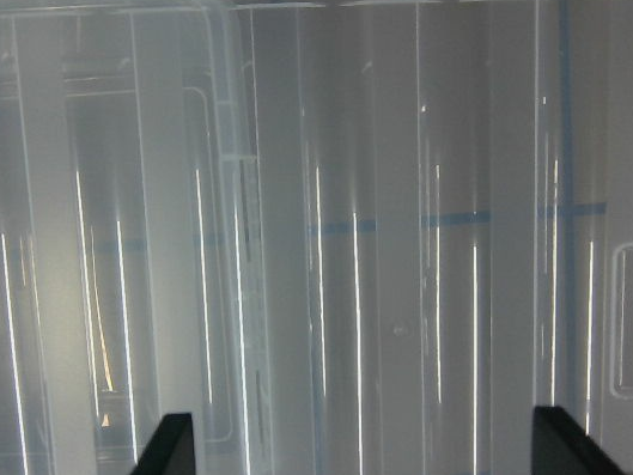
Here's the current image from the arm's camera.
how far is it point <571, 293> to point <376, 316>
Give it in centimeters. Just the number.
17.4
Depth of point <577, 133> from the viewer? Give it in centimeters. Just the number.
47.3
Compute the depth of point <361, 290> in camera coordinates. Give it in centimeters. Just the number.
48.6
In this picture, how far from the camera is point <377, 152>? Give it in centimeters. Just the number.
47.0
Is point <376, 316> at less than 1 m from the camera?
yes
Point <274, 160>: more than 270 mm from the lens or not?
yes
